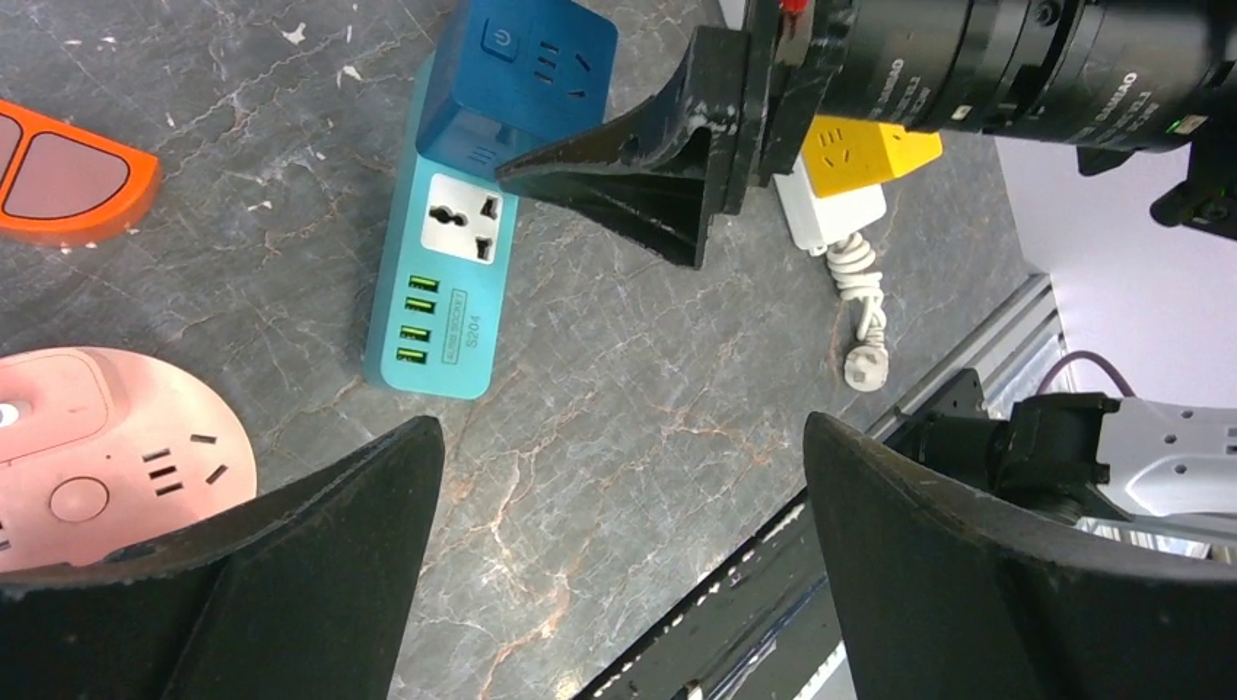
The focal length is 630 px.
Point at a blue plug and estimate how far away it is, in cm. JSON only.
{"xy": [517, 94], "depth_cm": 22.9}
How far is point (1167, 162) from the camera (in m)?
0.57
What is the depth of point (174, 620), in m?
0.06
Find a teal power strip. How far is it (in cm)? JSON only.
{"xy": [431, 343], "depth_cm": 26.9}
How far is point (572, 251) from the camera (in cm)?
34.6
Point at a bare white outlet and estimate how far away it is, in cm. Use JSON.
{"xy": [466, 204], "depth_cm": 27.9}
